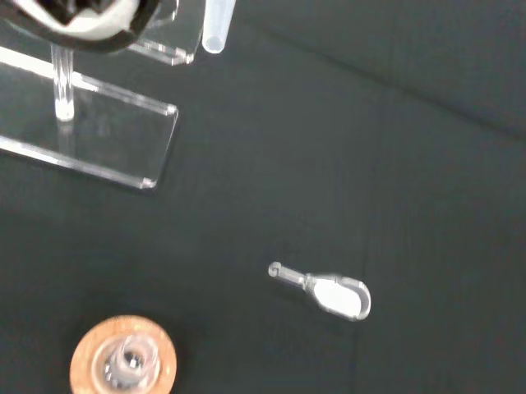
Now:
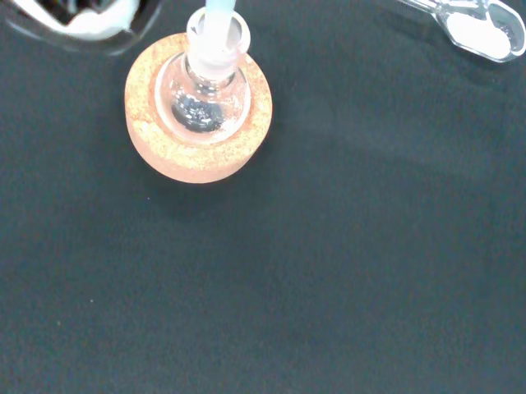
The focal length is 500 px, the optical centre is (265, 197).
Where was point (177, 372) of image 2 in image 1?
out of view
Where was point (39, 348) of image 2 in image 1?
out of view
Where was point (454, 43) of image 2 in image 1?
[320, 307]
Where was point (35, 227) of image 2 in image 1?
out of view
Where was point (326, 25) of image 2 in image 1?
[227, 292]
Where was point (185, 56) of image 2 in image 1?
[114, 346]
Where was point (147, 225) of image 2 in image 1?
out of view
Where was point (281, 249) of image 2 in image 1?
out of view
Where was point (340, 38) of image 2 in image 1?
[237, 302]
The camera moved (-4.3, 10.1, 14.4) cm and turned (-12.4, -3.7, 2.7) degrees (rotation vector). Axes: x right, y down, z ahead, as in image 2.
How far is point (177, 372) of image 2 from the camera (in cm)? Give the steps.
In image 1: out of view, so can't triangulate
Estimated depth ≈ 26.6 cm
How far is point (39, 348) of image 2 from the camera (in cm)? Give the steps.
In image 1: out of view, so can't triangulate
Estimated depth ≈ 25.2 cm
